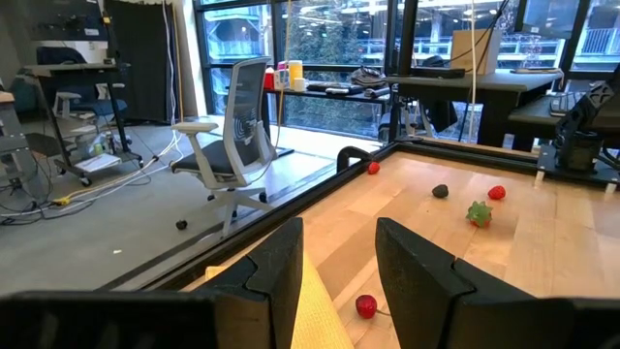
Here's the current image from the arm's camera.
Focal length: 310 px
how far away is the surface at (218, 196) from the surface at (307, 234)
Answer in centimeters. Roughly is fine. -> 208 cm.
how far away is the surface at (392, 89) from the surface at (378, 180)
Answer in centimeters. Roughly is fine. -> 70 cm.
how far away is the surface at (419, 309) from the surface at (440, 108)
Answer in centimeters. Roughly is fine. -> 322 cm.
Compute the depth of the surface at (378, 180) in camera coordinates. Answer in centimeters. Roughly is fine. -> 64 cm.
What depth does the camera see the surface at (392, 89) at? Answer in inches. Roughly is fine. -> 48 in.
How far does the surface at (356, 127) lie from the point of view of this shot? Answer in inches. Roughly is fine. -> 150 in.
